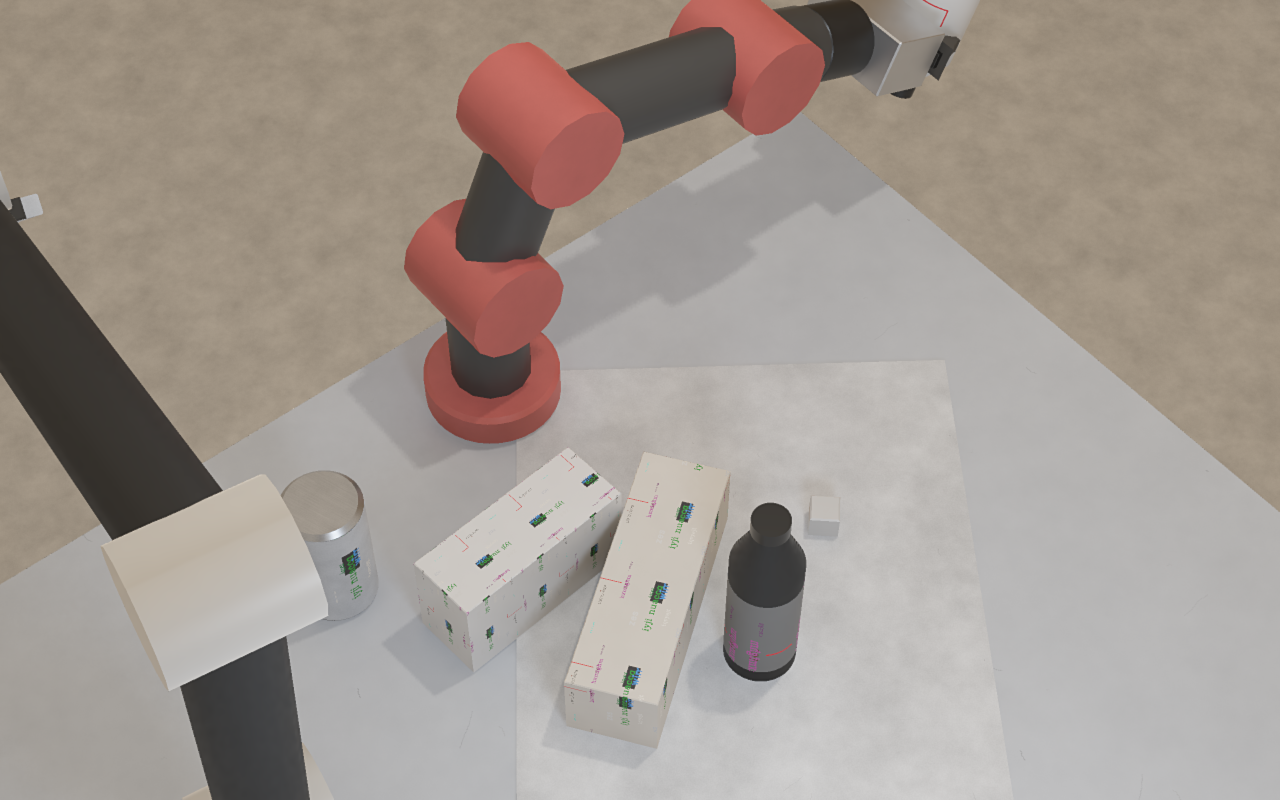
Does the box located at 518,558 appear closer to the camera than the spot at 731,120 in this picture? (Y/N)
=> Y
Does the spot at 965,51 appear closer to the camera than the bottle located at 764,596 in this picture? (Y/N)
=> N
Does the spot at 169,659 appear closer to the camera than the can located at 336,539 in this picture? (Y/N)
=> Y
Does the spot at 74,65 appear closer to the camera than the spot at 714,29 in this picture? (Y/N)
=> N
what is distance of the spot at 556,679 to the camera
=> about 1.65 metres
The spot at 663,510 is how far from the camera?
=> about 1.66 metres
